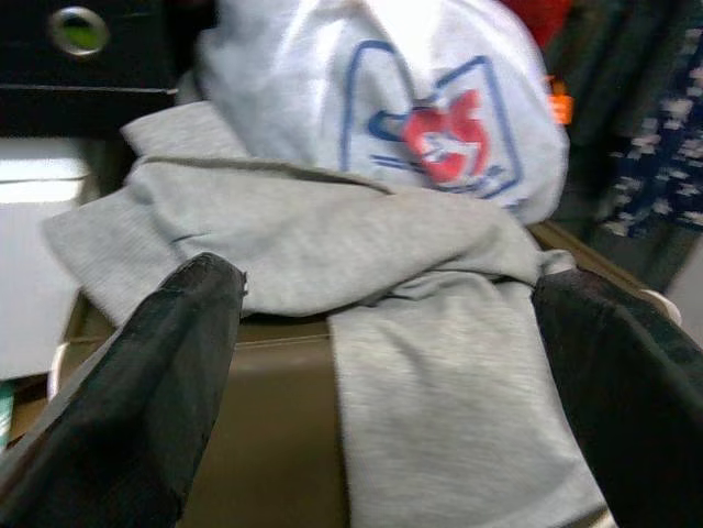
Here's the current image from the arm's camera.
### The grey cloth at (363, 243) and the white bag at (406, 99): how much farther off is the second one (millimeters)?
65 millimetres

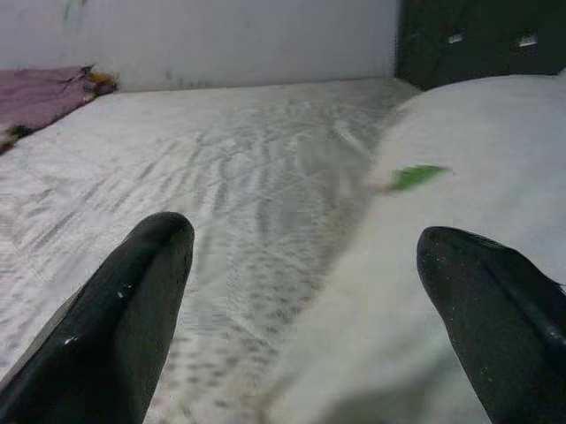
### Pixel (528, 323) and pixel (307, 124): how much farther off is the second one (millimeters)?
818 millimetres

